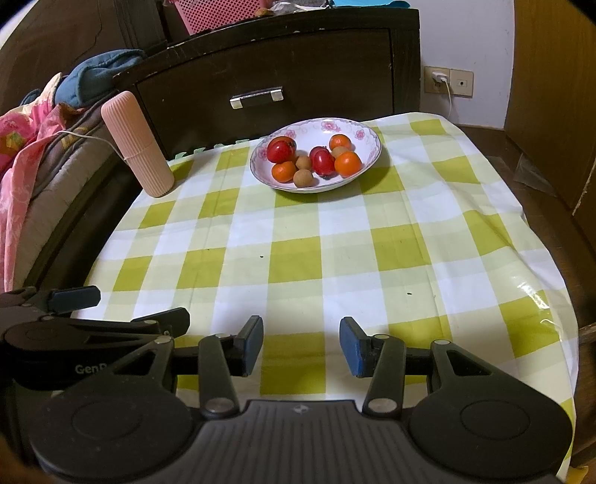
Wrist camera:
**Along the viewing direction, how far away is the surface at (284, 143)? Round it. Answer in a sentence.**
The camera sees the surface at (284, 143) at a depth of 13 inches.

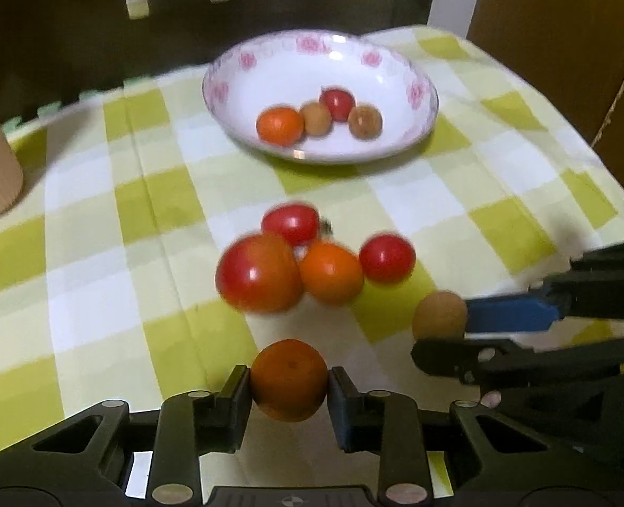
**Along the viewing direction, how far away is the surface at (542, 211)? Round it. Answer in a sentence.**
The camera sees the surface at (542, 211) at a depth of 11 inches.

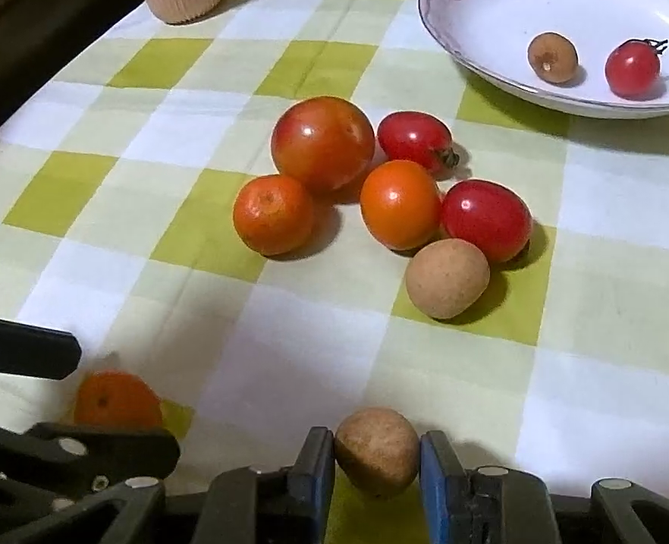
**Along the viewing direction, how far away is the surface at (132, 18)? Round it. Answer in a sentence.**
The camera sees the surface at (132, 18) at a depth of 15 inches.

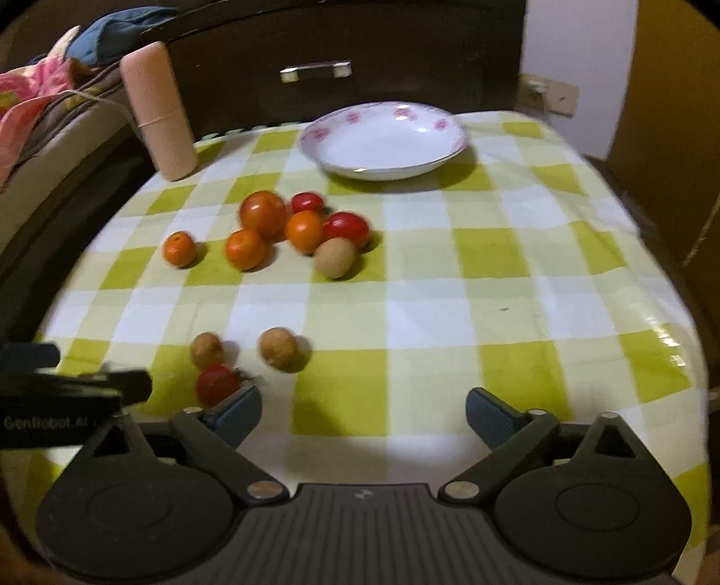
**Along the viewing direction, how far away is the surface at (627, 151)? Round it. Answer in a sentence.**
The camera sees the surface at (627, 151) at a depth of 24 inches.

